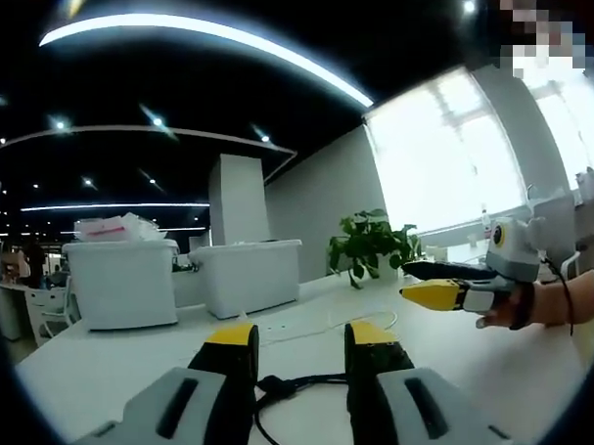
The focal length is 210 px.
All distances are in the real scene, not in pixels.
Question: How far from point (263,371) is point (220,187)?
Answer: 2.92 m

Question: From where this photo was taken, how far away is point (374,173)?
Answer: 2.54 m

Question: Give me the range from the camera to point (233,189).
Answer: 2.96 m

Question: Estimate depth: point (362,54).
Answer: 1.71 m

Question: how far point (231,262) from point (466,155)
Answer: 2.46 m

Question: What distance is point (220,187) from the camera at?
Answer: 2.88 m

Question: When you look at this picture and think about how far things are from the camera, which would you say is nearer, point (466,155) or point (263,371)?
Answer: point (263,371)

